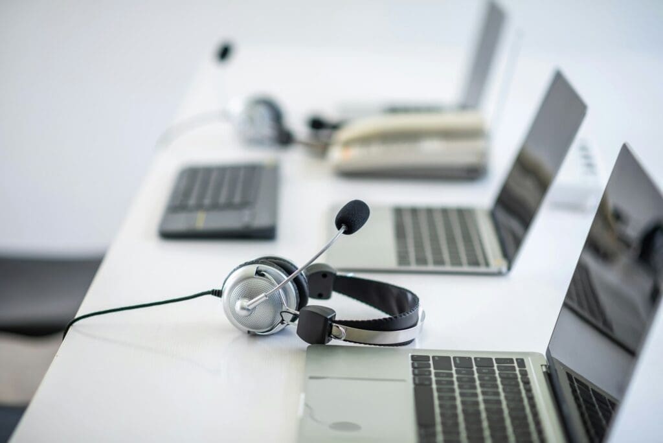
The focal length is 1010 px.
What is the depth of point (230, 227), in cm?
118.4
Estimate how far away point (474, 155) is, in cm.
136.1
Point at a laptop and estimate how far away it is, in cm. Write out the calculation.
Position in the image: (472, 224)
Edge pixels: (347, 270), (585, 111)
Apparent size = sqrt((585 - 347)^2 + (270 - 111)^2) = 286 px
Actual size: about 33.3 cm
Depth = focal length * actual size / apparent size = 1010 * 33.3 / 286 = 117.6 cm
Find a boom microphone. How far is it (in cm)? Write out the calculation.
Position in the image: (343, 227)
Edge pixels: (240, 314), (367, 205)
Apparent size = sqrt((367 - 240)^2 + (314 - 205)^2) = 167 px
Actual size: about 16.3 cm
Depth = focal length * actual size / apparent size = 1010 * 16.3 / 167 = 98.6 cm
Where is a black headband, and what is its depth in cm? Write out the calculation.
Position in the image: (364, 294)
Edge pixels: (302, 308), (421, 320)
Apparent size = sqrt((421 - 302)^2 + (320 - 308)^2) = 120 px
Actual size: about 11.8 cm
Depth = focal length * actual size / apparent size = 1010 * 11.8 / 120 = 99.3 cm
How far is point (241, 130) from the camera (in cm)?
148.9
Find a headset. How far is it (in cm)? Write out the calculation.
Position in the image: (294, 287)
Edge pixels: (76, 317), (418, 298)
Apparent size = sqrt((418 - 76)^2 + (317 - 298)^2) = 343 px
Actual size: about 33.8 cm
Depth = focal length * actual size / apparent size = 1010 * 33.8 / 343 = 99.5 cm
